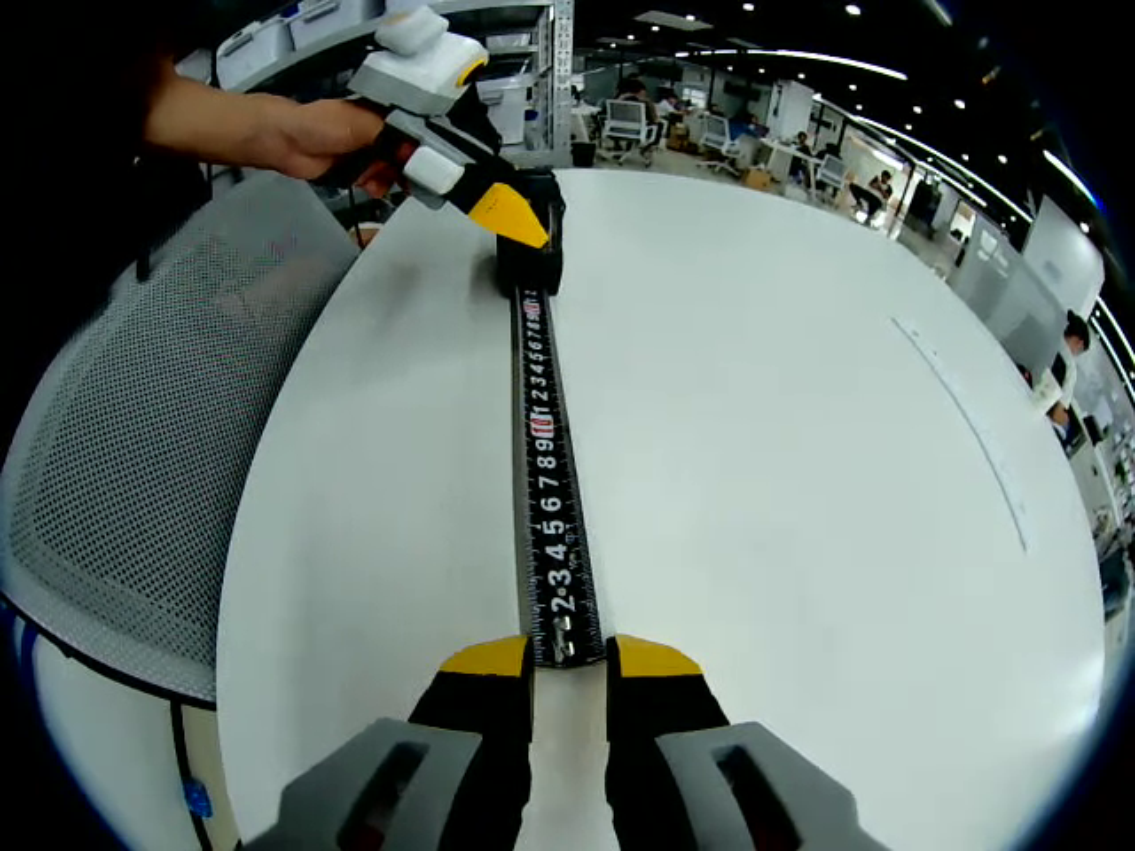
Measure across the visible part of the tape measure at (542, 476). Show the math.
Real size ≈ 2.4 cm
Opposite edges: (517, 480), (575, 472)
Size in the image = sqrt((575 - 517)^2 + (480 - 472)^2) = 59 px
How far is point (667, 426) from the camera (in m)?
0.184
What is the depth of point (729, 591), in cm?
13.8
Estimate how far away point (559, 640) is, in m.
0.109
